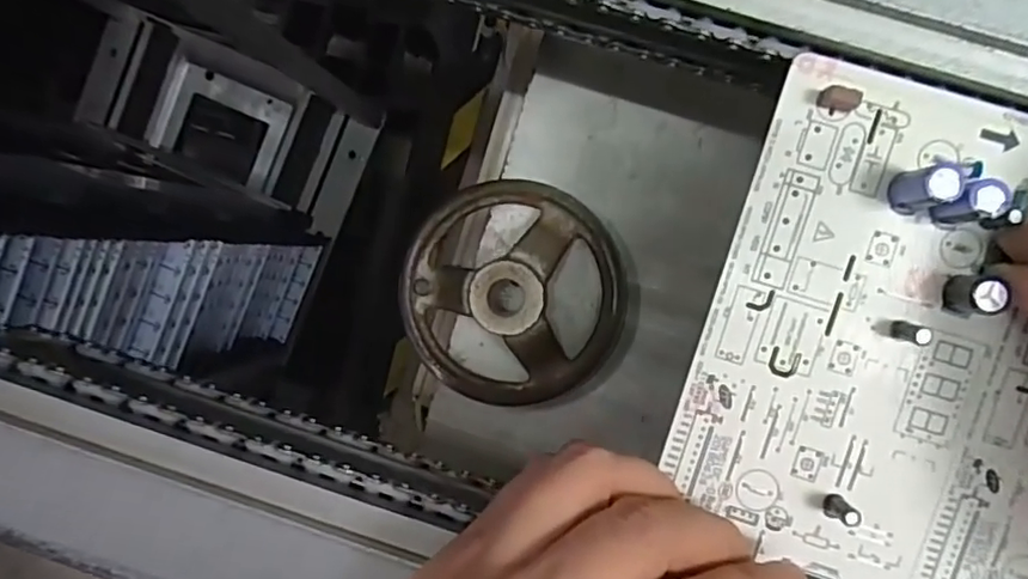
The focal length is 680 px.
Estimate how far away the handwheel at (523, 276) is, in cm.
28.0
